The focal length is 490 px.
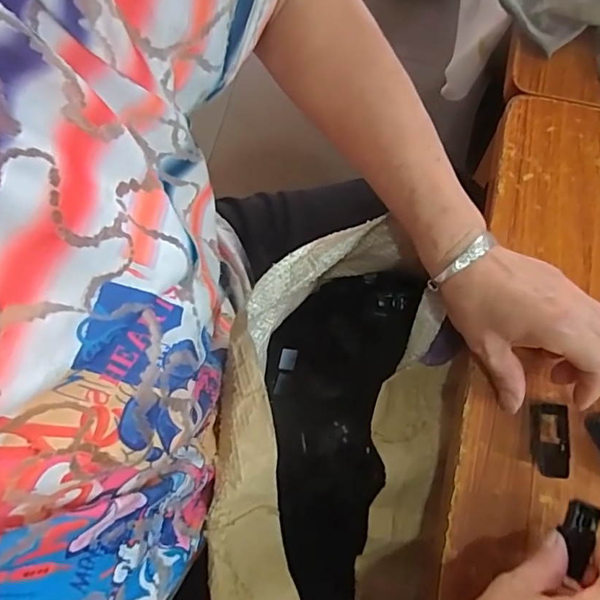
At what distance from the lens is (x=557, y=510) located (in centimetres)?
33.9

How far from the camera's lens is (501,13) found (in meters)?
0.467

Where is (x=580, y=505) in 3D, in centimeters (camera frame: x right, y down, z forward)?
(18.8, 13.6, 31.1)

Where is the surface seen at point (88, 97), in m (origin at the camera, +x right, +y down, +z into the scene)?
(-0.085, -0.085, 0.216)

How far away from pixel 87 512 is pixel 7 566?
0.033 metres

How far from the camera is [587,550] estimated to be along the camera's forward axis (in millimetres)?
307

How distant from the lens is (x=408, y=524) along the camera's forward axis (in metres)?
0.417

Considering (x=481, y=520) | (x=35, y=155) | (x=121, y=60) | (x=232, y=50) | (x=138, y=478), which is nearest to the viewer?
(x=35, y=155)

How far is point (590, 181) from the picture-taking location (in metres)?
0.394

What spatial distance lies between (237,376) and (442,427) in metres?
0.195

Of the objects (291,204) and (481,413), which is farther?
(291,204)

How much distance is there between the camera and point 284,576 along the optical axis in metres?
0.378

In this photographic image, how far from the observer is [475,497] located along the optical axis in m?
0.349

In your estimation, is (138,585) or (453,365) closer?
(138,585)

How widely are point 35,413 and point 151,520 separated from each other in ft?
0.323

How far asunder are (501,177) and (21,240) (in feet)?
1.159

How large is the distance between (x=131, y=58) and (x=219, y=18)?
58mm

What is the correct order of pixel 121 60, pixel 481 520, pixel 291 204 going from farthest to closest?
pixel 291 204 > pixel 481 520 > pixel 121 60

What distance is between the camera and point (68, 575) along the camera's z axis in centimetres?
23.4

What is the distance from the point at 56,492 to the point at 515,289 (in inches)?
10.51

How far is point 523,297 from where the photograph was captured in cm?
30.1

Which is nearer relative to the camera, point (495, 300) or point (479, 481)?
point (495, 300)

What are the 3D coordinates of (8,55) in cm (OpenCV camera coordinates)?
(-10.1, -8.7, 18.7)
